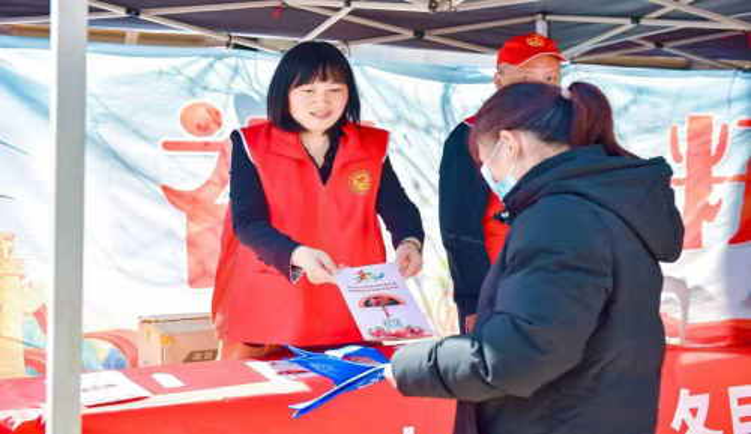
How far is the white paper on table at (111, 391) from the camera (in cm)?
171.6
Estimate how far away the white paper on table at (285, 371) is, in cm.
192.8
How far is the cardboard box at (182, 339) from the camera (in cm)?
328.3
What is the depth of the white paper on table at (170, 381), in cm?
180.7
